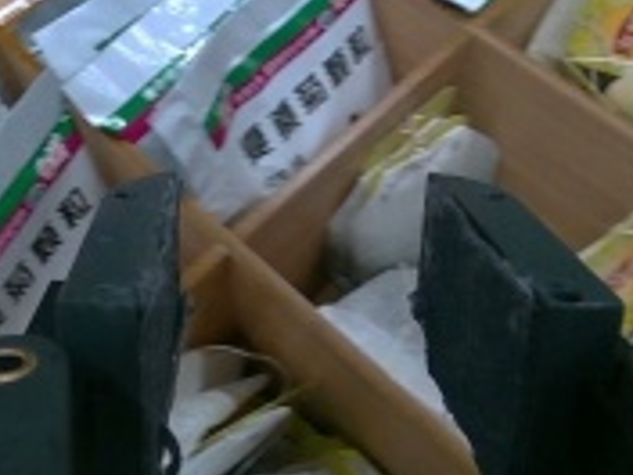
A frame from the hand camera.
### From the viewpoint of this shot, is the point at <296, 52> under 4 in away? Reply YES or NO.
NO

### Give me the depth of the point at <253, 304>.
5.5 in

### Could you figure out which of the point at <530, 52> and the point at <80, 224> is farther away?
the point at <530, 52>

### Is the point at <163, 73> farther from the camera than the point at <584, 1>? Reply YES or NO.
NO

